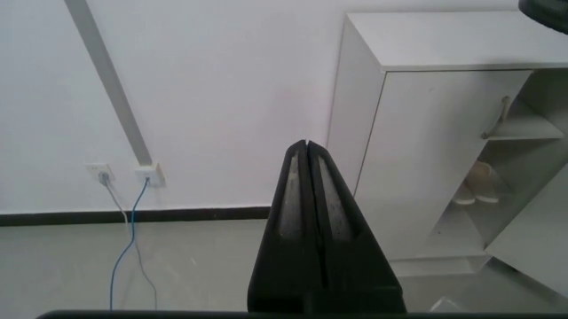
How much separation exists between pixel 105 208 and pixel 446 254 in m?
1.171

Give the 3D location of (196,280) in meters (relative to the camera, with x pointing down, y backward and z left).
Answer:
(0.391, -0.976, 0.288)

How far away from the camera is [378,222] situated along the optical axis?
73.5 centimetres

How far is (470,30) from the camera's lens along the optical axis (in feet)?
1.778

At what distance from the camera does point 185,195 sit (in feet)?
3.385

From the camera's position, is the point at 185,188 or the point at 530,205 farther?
the point at 185,188

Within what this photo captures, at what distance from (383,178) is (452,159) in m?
0.140

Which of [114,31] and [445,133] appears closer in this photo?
[445,133]

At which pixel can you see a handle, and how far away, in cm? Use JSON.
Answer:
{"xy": [501, 115], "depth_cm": 50.8}

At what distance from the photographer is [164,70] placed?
2.330ft

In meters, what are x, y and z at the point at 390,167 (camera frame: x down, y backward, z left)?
(0.006, -0.588, -0.218)

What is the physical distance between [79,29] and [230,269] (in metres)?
0.796

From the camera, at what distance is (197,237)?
1081mm

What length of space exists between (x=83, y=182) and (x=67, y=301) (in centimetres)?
38.1

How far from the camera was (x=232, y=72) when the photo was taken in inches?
28.51

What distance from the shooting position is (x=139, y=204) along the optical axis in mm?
1051

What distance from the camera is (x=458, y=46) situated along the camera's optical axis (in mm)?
485

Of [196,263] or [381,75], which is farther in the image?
[196,263]
